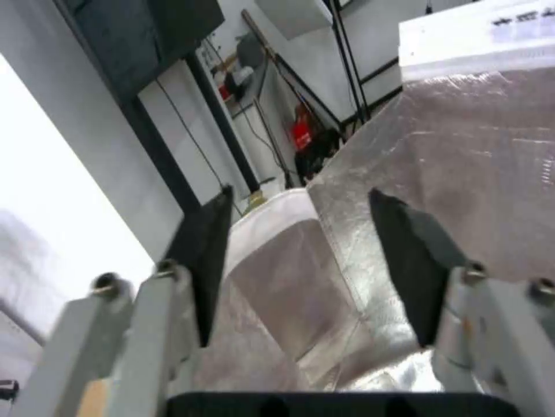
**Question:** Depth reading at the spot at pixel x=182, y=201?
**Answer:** Roughly 33.1 inches

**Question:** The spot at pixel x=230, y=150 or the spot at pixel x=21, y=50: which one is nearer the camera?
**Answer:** The spot at pixel x=21, y=50

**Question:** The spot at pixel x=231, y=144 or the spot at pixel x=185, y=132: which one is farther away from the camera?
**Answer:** The spot at pixel x=231, y=144

